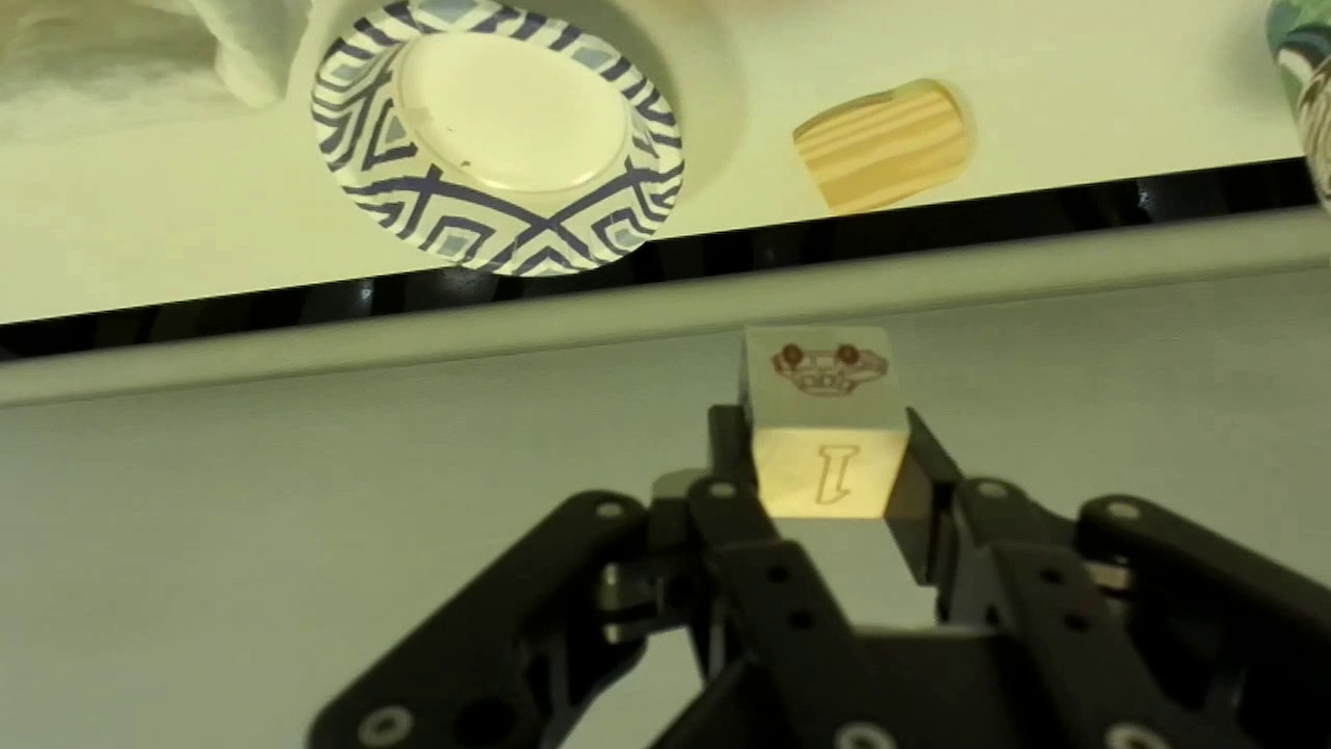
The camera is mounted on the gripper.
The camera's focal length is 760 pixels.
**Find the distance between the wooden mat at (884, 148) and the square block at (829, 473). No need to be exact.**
0.23 m

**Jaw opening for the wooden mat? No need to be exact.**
0.07 m

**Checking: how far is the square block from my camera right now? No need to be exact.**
0.15 m

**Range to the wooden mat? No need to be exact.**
0.34 m

